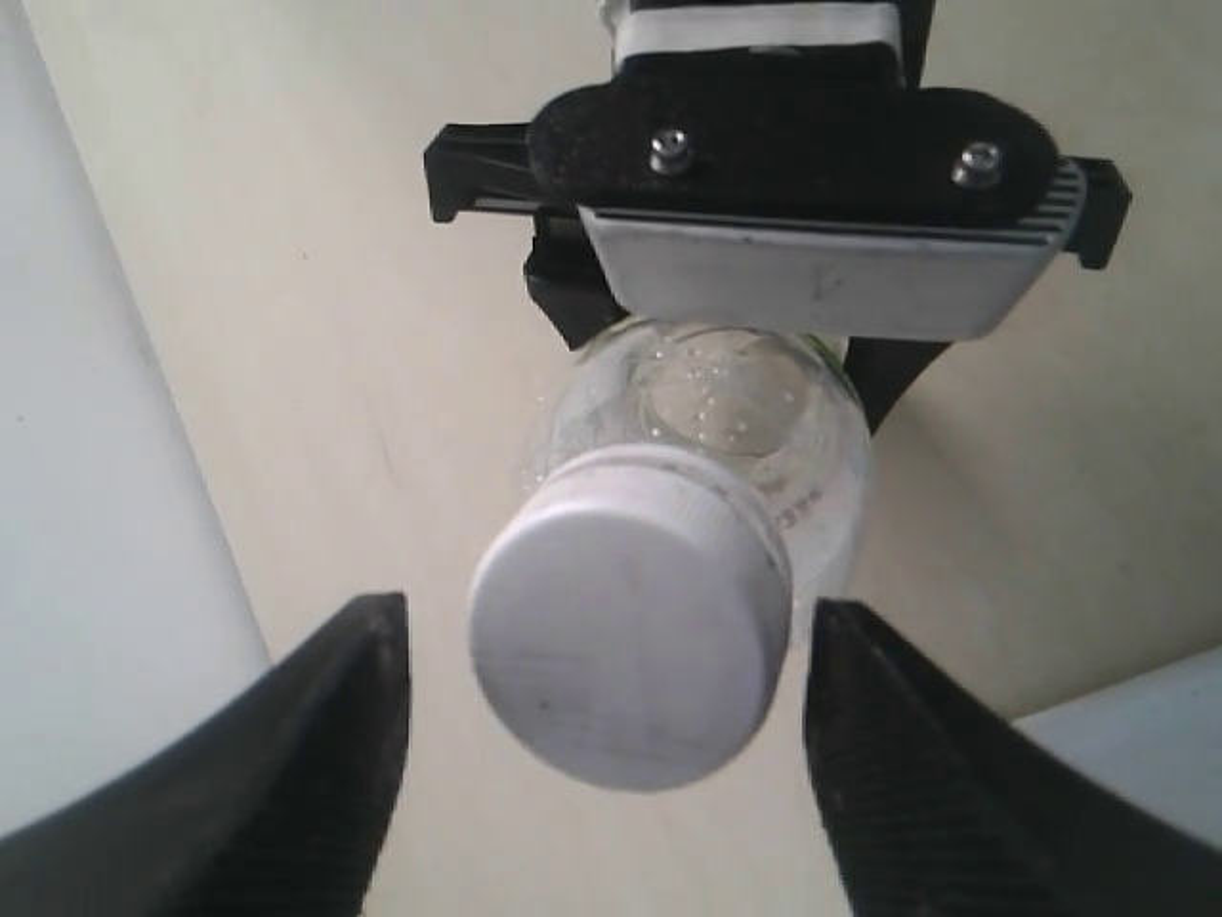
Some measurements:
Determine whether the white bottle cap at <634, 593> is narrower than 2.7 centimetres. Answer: No
